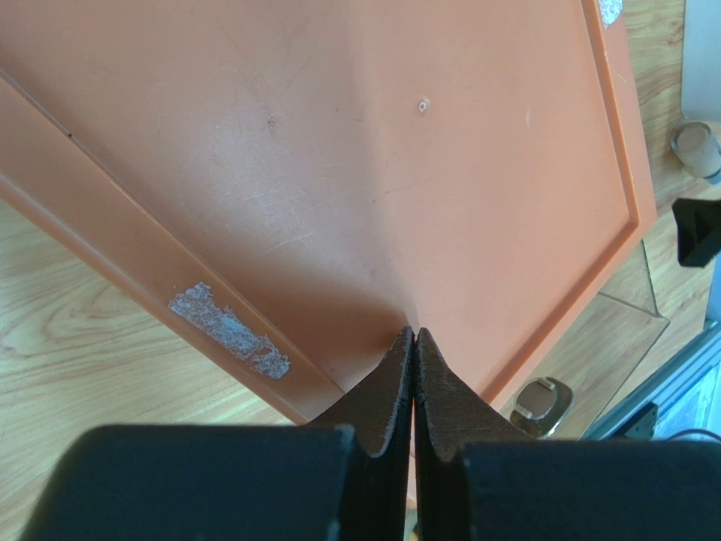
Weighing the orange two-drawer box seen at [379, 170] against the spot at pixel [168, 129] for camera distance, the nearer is the spot at pixel [168, 129].
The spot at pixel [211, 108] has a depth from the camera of 9.9 centimeters.
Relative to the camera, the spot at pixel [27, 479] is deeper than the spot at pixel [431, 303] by 10.3 centimeters.
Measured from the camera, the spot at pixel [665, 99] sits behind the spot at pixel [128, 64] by 34.0 centimeters.
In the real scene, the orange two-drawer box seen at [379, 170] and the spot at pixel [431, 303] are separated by 4.6 centimeters, point to point.
